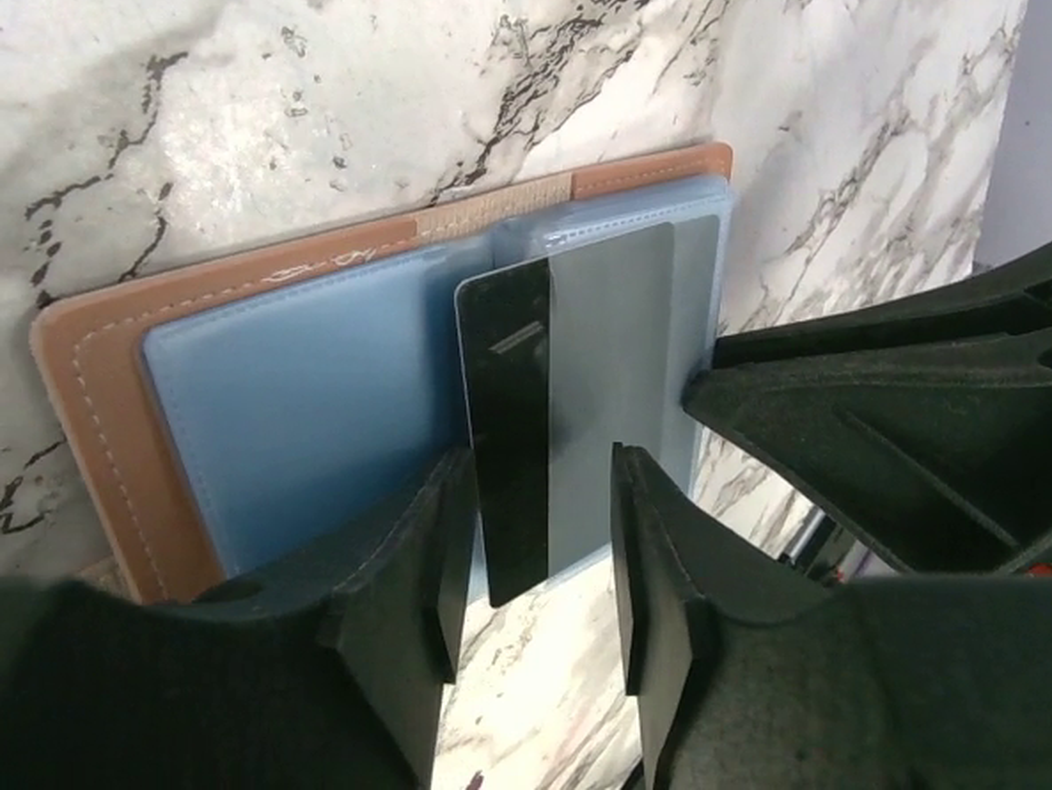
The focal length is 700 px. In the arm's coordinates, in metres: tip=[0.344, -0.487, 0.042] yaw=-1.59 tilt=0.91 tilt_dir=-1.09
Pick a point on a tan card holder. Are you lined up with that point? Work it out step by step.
Tan card holder: pixel (89, 336)
Going straight down, the gripper lands at: (529, 453)
Error right in the picture ≈ -0.068 m
Error up in the picture ≈ 0.048 m
Picture right, in the arm's axes = (cos(yaw), sin(yaw)) = (cos(-1.59), sin(-1.59)) = (-0.019, -1.000)
Picture up, in the arm's axes = (-sin(yaw), cos(yaw)) = (1.000, -0.019)
Move = error right × picture right + error up × picture up = -0.068 × (-0.019, -1.000) + 0.048 × (1.000, -0.019) = (0.049, 0.067) m
New position = tip + move = (0.344, -0.487) + (0.049, 0.067) = (0.393, -0.420) m
Length of the move = √(0.049² + 0.067²) = 0.083 m
Lined up (within 0.02 m)? 0.083 ≥ 0.02, so no
